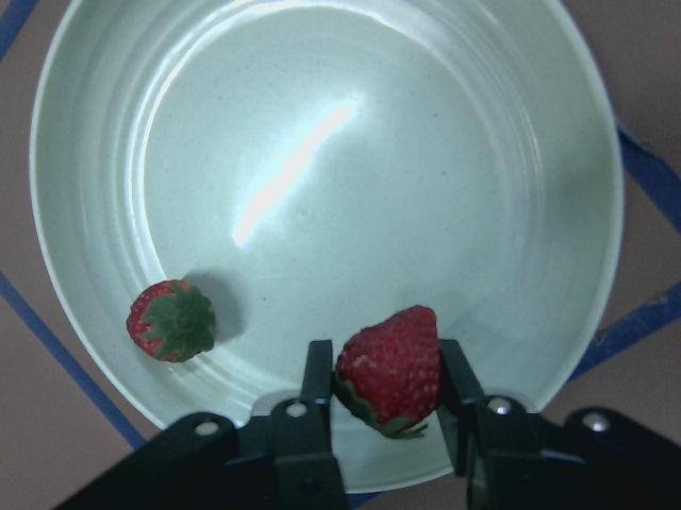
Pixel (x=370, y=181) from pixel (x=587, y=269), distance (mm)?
Around 73 millimeters
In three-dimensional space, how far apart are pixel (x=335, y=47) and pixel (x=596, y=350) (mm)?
Around 133 millimeters
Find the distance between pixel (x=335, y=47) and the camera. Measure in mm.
Around 161 millimeters
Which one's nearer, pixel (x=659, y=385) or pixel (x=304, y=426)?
Pixel (x=304, y=426)
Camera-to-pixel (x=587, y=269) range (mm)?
Around 146 millimeters
